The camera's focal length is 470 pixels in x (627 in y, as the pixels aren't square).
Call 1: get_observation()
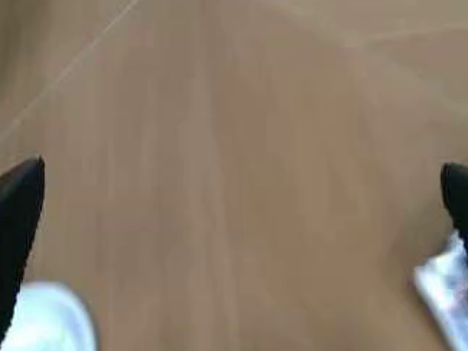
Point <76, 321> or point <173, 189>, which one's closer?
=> Point <76, 321>
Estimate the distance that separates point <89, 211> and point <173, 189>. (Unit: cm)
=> 6.6 cm
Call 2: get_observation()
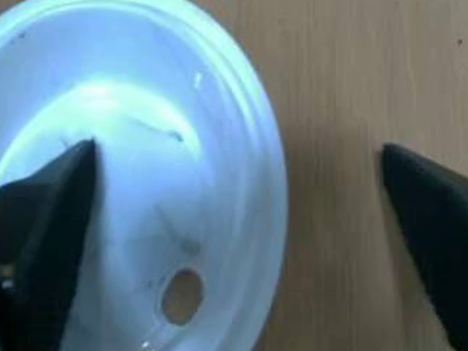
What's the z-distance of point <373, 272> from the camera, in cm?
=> 11.8 cm
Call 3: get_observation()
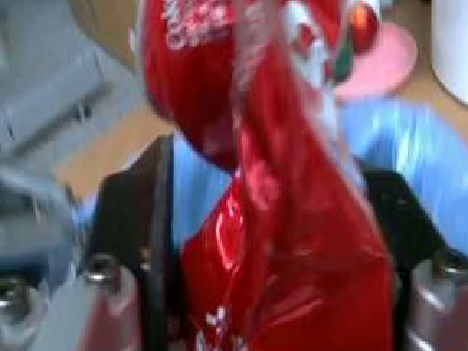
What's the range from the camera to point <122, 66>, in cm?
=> 112.4 cm
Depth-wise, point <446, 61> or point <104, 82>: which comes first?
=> Point <446, 61>
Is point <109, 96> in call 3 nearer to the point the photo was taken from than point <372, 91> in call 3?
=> No
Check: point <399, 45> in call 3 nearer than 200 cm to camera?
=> Yes
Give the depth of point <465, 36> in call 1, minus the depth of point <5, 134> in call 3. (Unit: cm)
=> -49.8 cm
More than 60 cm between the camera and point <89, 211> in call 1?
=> No
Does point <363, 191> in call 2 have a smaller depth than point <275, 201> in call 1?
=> Yes
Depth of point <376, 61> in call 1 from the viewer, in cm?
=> 41.7 cm
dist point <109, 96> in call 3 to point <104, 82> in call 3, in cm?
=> 5.5 cm
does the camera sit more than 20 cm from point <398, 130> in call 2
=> No
